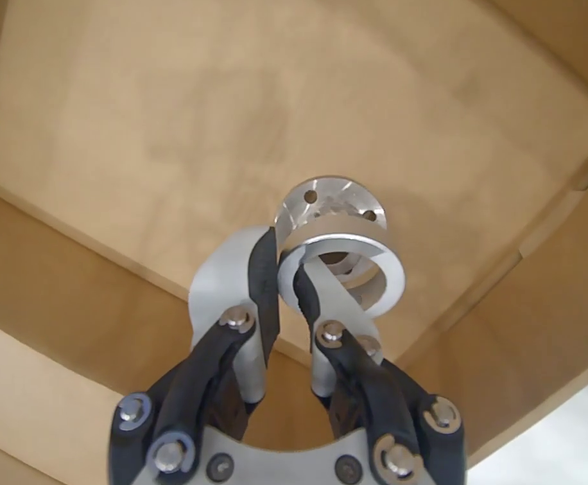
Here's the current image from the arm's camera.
**Estimate how far from the lens the silver flanged hub at pixel (342, 248) is. Measure in centimetres. A rough figure will do. Reply in plain English.**
Somewhere near 12 cm.

**Depth to pixel (368, 151), please. Measure in centimetres. A rough figure will do. Reply in plain English.**
Pixel (368, 151) sits about 15 cm away.

**How far apart are pixel (101, 202) and the silver flanged hub at pixel (342, 248) in real space, point to point in centimetres? A rough figure will do. Reply in plain English.**
Estimated: 13 cm.

**Can you estimate how far pixel (352, 300) is from pixel (27, 329) in centimetres? A rough figure will do. Reply in plain English.**
Around 14 cm.

